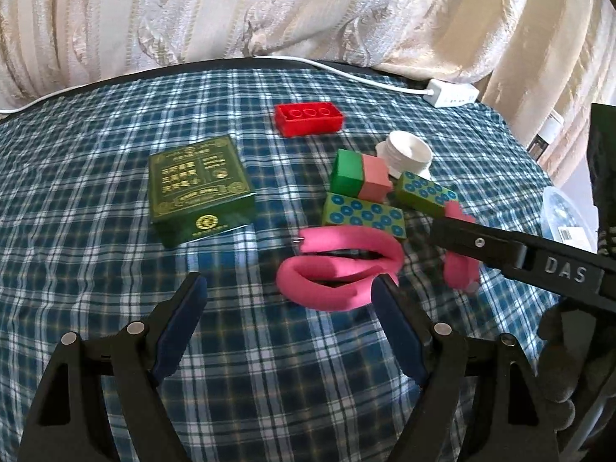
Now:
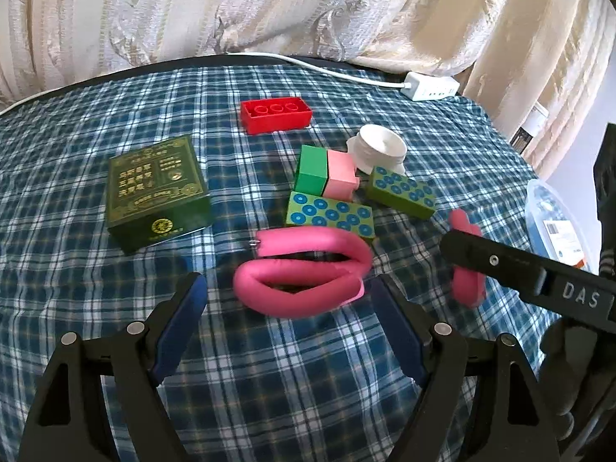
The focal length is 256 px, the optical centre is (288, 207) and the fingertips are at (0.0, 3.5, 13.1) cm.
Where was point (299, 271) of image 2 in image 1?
[338, 267]
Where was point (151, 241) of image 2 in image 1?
[194, 237]
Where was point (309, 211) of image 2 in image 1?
[346, 211]
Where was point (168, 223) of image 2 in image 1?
[213, 219]
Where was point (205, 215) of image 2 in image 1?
[245, 213]
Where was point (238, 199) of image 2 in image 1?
[278, 199]
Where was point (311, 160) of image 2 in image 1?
[347, 163]
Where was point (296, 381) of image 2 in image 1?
[333, 371]
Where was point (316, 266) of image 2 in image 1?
[353, 263]
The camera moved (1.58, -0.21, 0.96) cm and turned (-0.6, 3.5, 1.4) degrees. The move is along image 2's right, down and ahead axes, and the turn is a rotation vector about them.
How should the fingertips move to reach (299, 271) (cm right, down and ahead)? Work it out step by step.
Match in image 1: (338, 267)
Lens distortion: too large to triangulate
Depth ~ 13.7 cm
Right of the camera = (x - centre x) * depth / focal length = (299 - 288) * 13.7 / 256 = 0.6 cm
Down from the camera = (y - centre y) * depth / focal length = (271 - 207) * 13.7 / 256 = 3.4 cm
Offset = (right, down, depth) - fingertips = (0.6, 3.4, 13.7) - (0.0, 3.5, 13.1) = (0.6, -0.1, 0.6) cm
Would closing now pinch that exact spot? maybe
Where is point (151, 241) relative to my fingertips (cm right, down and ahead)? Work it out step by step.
Match in image 1: (194, 237)
Lens distortion: too large to triangulate
Depth ~ 14.2 cm
Right of the camera ~ -8.5 cm
Down from the camera ~ 2.1 cm
Offset = (right, down, depth) - fingertips = (-8.5, 2.1, 14.2) - (0.0, 3.5, 13.1) = (-8.5, -1.4, 1.1) cm
Would closing now pinch that exact spot? no
